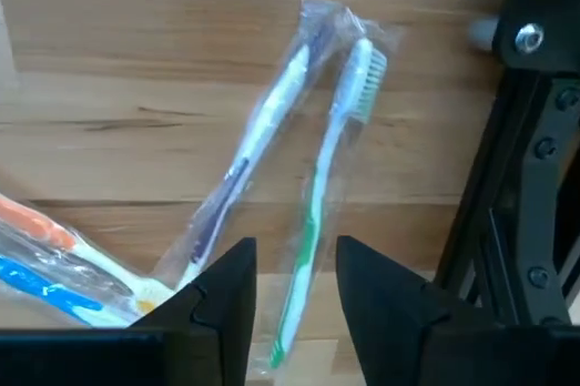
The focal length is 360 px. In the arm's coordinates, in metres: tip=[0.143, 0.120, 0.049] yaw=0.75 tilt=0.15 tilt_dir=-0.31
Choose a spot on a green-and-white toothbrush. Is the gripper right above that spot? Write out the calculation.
Green-and-white toothbrush: pixel (317, 199)
Spot straight below the gripper: (280, 160)
Offset right in the picture: about 0.018 m
Offset up in the picture: about -0.020 m
Picture right, in the arm's axes = (cos(yaw), sin(yaw)) = (cos(0.75), sin(0.75)) = (0.732, 0.682)
Picture up, in the arm's axes = (-sin(yaw), cos(yaw)) = (-0.682, 0.732)
Move = offset right * picture right + offset up * picture up = 0.018 * (0.732, 0.682) + (-0.020) * (-0.682, 0.732) = (0.027, -0.002) m
Goal = tip + move = (0.143, 0.120) + (0.027, -0.002) = (0.170, 0.118) m
Distance to move = sqrt(0.027^2 + (-0.002)^2) = 0.027 m
Lined up (within 0.02 m)? 0.027 >= 0.02, so no
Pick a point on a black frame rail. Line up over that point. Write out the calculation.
Black frame rail: pixel (527, 211)
Spot straight below the gripper: (280, 160)
Offset right in the picture: about 0.107 m
Offset up in the picture: about -0.015 m
Picture right, in the arm's axes = (cos(yaw), sin(yaw)) = (cos(0.75), sin(0.75)) = (0.732, 0.682)
Picture up, in the arm's axes = (-sin(yaw), cos(yaw)) = (-0.682, 0.732)
Move = offset right * picture right + offset up * picture up = 0.107 * (0.732, 0.682) + (-0.015) * (-0.682, 0.732) = (0.089, 0.062) m
Goal = tip + move = (0.143, 0.120) + (0.089, 0.062) = (0.232, 0.182) m
Distance to move = sqrt(0.089^2 + 0.062^2) = 0.108 m
Lined up before moving (within 0.02 m)? 0.108 >= 0.02, so no
